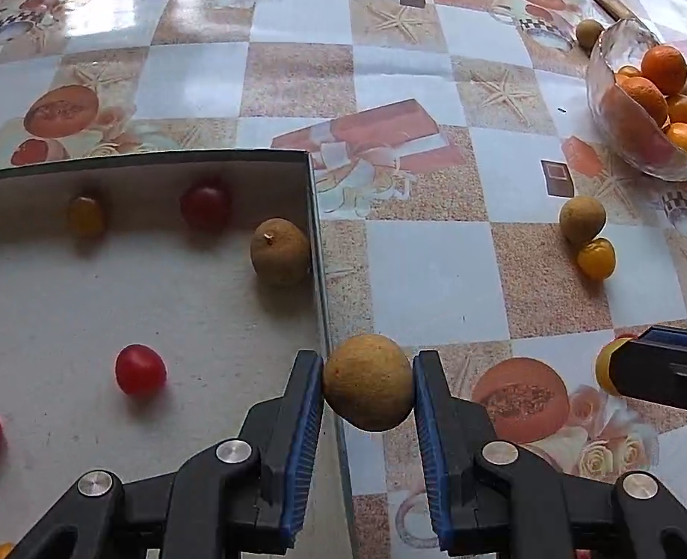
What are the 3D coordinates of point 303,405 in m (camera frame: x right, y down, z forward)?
(-0.009, 0.028, 0.100)

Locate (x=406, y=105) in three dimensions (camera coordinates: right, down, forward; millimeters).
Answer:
(37, -103, 257)

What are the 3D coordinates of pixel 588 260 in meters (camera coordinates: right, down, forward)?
(0.129, -0.008, 0.218)

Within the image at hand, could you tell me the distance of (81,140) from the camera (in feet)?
0.736

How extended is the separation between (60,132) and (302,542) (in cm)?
24.9

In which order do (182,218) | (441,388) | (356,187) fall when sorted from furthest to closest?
(356,187)
(182,218)
(441,388)

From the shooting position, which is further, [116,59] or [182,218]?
[116,59]

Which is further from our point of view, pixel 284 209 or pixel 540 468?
pixel 284 209

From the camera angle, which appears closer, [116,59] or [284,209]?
[284,209]

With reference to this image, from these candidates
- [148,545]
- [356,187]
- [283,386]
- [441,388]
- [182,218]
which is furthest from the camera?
[356,187]

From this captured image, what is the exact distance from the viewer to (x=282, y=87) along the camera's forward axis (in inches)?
9.91

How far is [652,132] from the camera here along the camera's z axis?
0.217m

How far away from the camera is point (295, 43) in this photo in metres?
0.266

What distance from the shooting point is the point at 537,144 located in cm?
25.9

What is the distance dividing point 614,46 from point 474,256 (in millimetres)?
217

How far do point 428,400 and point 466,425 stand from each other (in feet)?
0.037

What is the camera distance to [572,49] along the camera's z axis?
305mm

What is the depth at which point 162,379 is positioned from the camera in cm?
17.2

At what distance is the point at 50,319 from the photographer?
185 mm

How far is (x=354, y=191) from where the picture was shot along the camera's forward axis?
0.231m

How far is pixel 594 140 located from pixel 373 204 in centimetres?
17.0

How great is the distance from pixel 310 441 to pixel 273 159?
0.135m

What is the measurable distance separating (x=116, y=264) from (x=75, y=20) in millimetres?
212
